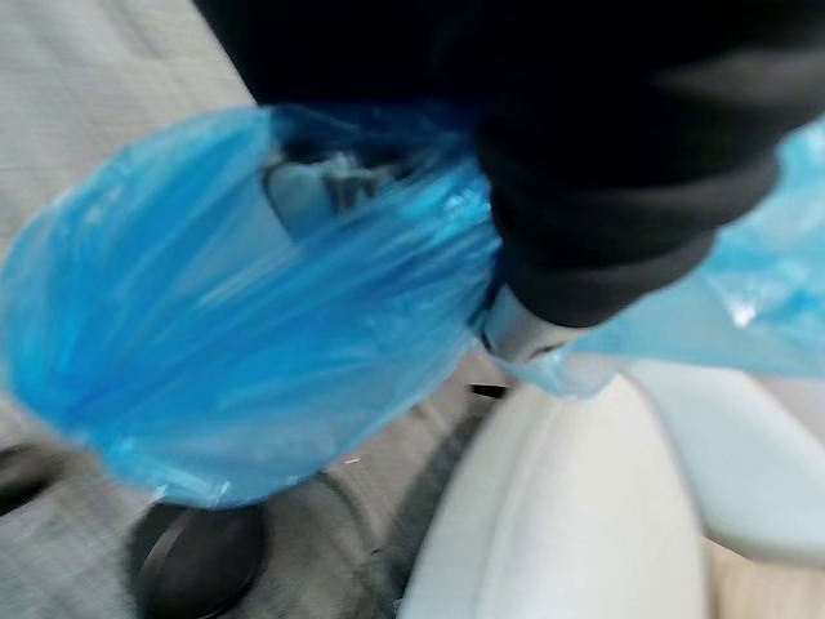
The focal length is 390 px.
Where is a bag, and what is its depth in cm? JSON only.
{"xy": [267, 277], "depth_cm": 10.4}
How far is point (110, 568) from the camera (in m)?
0.459
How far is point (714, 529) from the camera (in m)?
0.733
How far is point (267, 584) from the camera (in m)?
0.572
